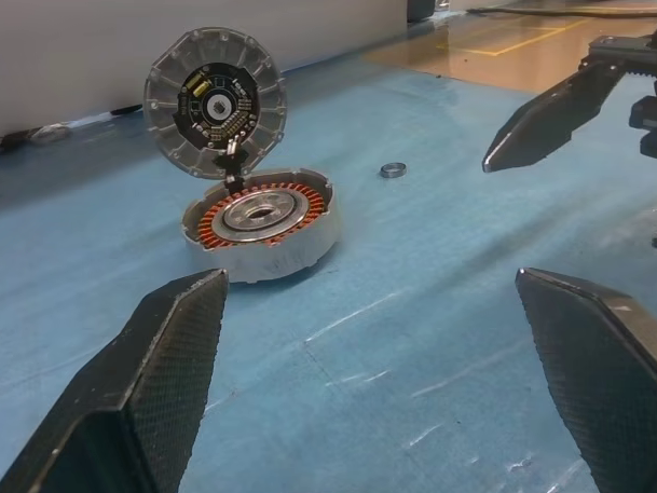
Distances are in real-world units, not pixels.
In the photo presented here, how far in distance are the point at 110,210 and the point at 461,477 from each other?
0.326m

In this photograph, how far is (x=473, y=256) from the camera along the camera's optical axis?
229 millimetres

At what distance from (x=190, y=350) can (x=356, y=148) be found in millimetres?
311

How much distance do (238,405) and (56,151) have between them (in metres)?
0.495

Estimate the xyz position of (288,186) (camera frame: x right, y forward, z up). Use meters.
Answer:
(-0.026, 0.274, 0.038)

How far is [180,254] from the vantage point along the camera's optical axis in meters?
0.278

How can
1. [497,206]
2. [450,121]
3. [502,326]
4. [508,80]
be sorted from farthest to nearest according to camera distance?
[508,80] > [450,121] > [497,206] > [502,326]

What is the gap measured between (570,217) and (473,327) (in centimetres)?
10.6

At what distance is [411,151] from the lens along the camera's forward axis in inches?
13.60

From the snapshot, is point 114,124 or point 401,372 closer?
point 401,372

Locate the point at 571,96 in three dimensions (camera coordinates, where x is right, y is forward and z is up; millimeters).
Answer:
(110, 192, 68)

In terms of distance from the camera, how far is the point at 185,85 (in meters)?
0.239

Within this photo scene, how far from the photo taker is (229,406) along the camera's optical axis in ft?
0.575

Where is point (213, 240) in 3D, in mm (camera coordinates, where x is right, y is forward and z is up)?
(-67, 246, 4)

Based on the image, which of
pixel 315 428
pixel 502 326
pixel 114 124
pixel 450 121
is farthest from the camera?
pixel 114 124

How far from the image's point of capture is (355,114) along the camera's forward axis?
1.442 ft

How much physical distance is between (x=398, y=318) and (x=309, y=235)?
69 mm

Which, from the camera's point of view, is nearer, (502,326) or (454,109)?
(502,326)

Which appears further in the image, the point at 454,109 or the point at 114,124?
the point at 114,124

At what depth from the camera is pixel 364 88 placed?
20.04 inches

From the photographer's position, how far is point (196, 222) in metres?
0.263

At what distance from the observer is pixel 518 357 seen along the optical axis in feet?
0.565

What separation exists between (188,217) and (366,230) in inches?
4.32
